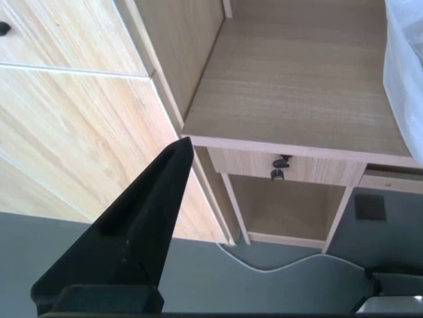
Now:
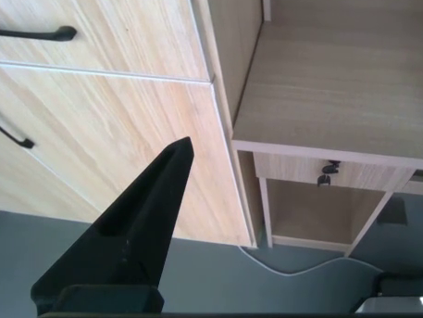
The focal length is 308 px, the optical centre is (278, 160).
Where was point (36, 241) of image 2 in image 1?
[17, 239]
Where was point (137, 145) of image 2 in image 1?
[94, 140]
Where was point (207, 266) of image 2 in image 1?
[185, 263]
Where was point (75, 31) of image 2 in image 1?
[9, 27]
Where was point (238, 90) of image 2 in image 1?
[192, 86]
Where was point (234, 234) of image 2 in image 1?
[208, 230]
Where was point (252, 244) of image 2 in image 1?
[228, 241]
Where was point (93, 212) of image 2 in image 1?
[66, 209]
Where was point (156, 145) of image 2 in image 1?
[112, 140]
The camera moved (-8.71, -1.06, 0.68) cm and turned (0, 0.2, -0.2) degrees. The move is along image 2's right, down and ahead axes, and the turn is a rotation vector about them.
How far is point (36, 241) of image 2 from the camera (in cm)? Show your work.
Match in image 1: (17, 239)
Lens distortion: small
Corrected for the turn = (17, 239) rotated by (0, -0.2, 0.2) degrees = (15, 238)
Shift in x = 15 − 36 = -21 px
Pixels from centre = 15 − 278 = -263 px
Depth = (focal length × move right − pixels from centre × move ahead) ÷ shift = (308 × (-8.71) − (-263) × 0.68) ÷ (-21) = (-2682.68 − (-178.84)) ÷ (-21) = -2503.84 ÷ (-21) = 119.2 cm
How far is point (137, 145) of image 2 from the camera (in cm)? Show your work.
Match in image 1: (94, 140)
Lens distortion: small
Corrected for the turn = (94, 140) rotated by (0, -0.2, 0.2) degrees = (93, 139)
Shift in x = 93 − 137 = -44 px
Pixels from centre = 93 − 278 = -185 px
Depth = (focal length × move right − pixels from centre × move ahead) ÷ shift = (308 × (-8.71) − (-185) × 0.68) ÷ (-44) = (-2682.68 − (-125.8)) ÷ (-44) = -2556.88 ÷ (-44) = 58.1 cm
